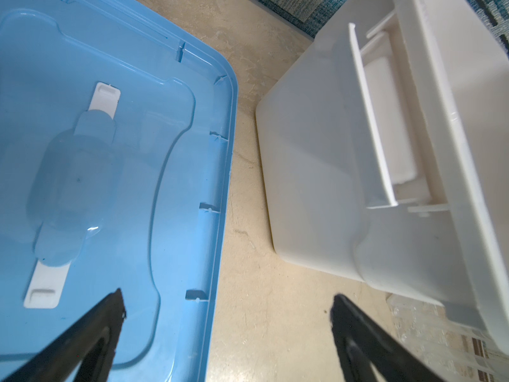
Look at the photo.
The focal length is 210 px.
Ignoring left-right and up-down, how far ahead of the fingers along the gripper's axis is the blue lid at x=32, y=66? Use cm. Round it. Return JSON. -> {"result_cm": 13}
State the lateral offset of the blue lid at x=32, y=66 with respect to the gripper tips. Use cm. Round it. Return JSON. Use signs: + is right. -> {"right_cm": -15}
